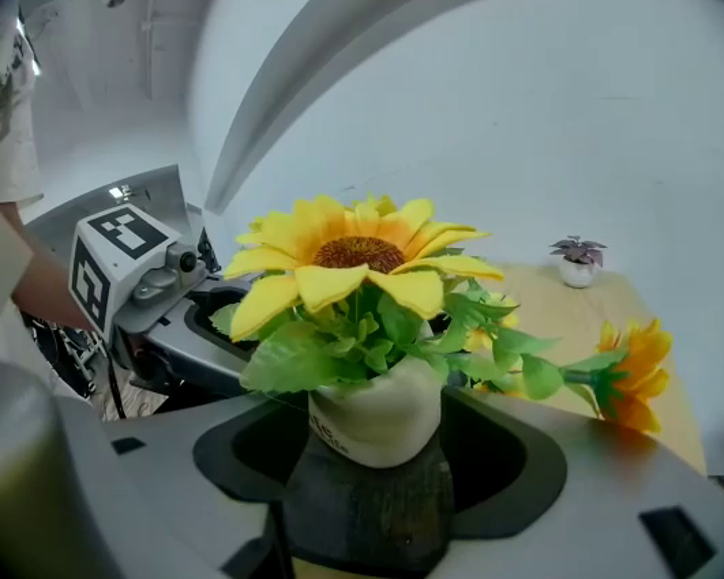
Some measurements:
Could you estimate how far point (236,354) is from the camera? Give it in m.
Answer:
0.12 m
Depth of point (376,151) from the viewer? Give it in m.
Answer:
0.50 m
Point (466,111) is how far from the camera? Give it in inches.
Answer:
12 in
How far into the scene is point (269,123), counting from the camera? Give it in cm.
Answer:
77 cm
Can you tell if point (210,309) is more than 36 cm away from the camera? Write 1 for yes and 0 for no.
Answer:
0
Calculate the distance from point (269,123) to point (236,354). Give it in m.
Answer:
1.12 m
